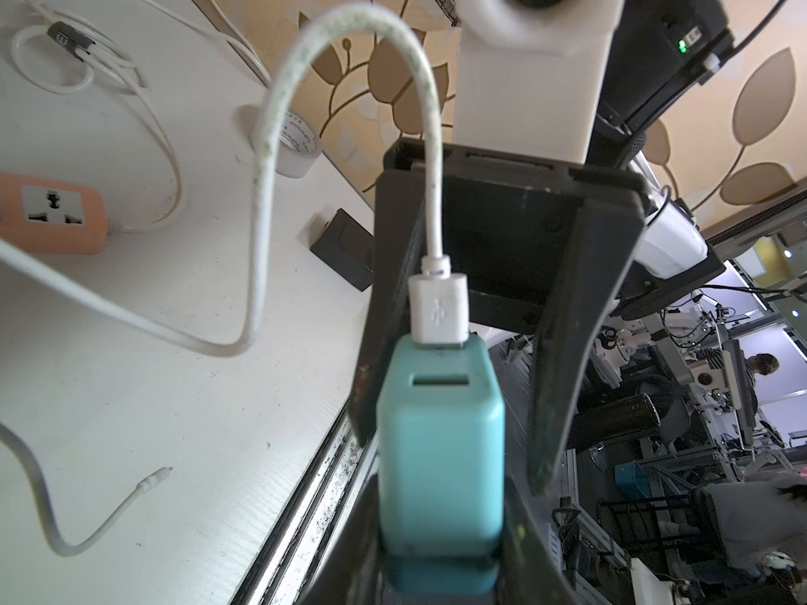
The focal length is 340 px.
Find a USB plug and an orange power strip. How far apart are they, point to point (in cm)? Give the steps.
USB plug: at (438, 308), depth ≈ 9.3 cm
Orange power strip: at (62, 220), depth ≈ 28.1 cm
Offset across the image ≈ 32.1 cm
Depth offset = 28.1 - 9.3 = 18.8 cm
Total distance = √(offset across the image² + depth offset²) = √(32.1² + 18.8²) = 37.2 cm
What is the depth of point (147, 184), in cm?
37.1
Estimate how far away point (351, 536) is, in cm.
7.0
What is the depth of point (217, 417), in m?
0.330
